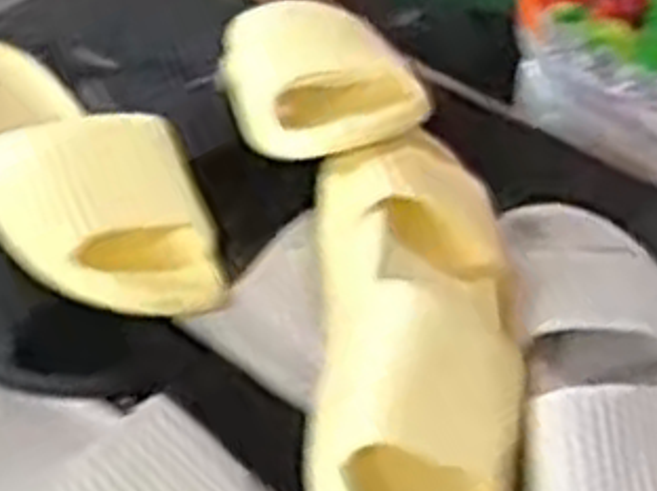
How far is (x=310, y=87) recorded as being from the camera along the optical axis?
0.799 meters

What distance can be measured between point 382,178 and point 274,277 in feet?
0.273

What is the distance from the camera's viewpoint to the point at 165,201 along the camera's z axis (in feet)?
2.527

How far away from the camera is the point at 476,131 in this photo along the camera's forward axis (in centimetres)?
92.0

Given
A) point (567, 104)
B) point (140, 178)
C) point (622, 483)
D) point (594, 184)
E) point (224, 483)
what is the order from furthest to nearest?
point (567, 104) → point (594, 184) → point (140, 178) → point (224, 483) → point (622, 483)

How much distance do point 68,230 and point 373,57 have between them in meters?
0.207

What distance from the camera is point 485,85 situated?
1077 mm

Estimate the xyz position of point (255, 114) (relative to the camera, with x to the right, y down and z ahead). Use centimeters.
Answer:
(-4.4, -7.9, 83.0)

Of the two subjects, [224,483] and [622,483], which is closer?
[622,483]

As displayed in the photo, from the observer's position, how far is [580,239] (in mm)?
826

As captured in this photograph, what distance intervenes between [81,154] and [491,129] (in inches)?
11.30

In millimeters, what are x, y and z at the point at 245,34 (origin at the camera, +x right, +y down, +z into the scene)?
(-51, -129, 842)

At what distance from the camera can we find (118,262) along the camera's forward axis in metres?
0.749

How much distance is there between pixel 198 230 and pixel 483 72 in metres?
0.383

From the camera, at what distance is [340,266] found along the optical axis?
73.6cm

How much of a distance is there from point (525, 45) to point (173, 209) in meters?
0.358

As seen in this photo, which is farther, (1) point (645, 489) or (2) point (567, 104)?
(2) point (567, 104)

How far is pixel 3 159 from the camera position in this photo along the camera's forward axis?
0.772 metres

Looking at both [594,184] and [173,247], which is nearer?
[173,247]

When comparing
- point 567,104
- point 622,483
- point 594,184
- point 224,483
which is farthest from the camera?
point 567,104

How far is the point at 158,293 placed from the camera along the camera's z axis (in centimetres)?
74.9

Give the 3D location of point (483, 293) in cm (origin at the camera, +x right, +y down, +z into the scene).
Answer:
(8.6, 2.7, 75.8)

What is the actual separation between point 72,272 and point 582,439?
28.6cm
